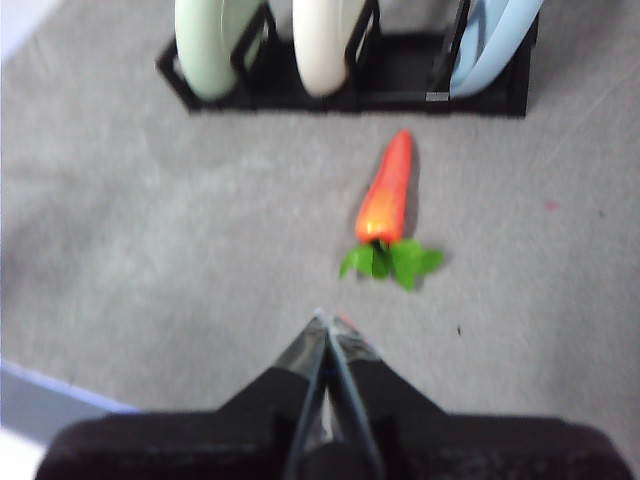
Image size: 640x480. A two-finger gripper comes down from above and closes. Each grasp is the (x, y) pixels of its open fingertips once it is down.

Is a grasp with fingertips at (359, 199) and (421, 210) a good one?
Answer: Yes

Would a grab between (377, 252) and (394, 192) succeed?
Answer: No

